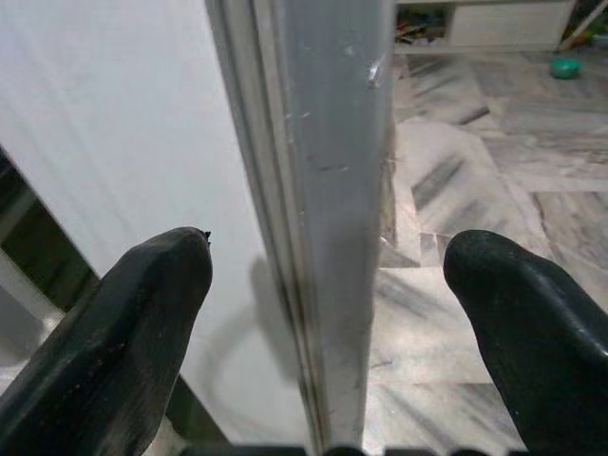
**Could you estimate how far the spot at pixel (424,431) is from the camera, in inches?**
About 32 in

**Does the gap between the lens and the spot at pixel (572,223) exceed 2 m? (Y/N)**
N

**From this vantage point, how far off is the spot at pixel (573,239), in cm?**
About 108 cm

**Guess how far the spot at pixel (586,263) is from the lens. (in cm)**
About 102 cm

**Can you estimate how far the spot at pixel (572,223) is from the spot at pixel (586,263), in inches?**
About 6 in

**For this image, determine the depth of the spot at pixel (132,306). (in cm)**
About 6 cm

